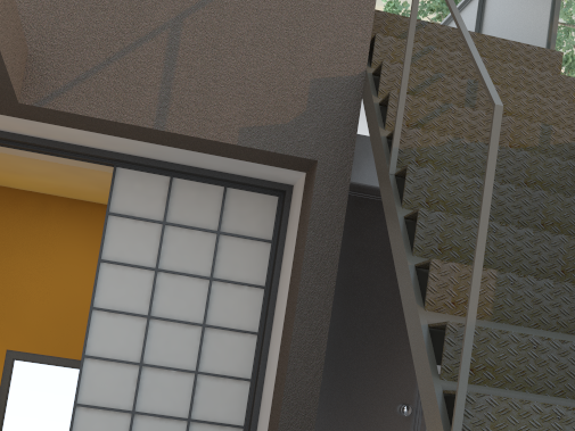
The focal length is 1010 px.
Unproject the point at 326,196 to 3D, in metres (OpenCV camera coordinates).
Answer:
(0.19, -0.09, 4.93)

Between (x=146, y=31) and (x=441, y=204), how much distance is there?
1.76 m

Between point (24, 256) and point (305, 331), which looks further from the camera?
point (24, 256)

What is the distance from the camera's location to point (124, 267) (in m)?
5.48

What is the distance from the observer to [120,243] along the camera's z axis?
18.0ft

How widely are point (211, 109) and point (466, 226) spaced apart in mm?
1633

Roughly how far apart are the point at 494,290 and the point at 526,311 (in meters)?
0.14

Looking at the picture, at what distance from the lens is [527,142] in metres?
4.63

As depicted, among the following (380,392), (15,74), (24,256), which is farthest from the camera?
(24,256)

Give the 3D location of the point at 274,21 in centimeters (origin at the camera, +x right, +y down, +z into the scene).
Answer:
(-6, -95, 501)

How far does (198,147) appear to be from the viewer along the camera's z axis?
16.6 feet

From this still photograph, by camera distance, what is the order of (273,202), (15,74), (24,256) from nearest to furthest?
(15,74) < (273,202) < (24,256)

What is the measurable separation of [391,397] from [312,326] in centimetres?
75

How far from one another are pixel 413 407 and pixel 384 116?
62.5 inches

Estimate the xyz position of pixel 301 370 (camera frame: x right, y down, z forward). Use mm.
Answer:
(65, 742, 4774)

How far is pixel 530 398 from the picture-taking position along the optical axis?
3.15 m

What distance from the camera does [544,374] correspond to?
318 centimetres

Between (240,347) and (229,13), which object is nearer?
(229,13)

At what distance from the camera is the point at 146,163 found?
5480 millimetres

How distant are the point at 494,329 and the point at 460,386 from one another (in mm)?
375

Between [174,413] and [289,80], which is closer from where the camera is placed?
[289,80]

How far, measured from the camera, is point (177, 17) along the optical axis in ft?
16.2

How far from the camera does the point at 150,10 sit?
16.1 ft
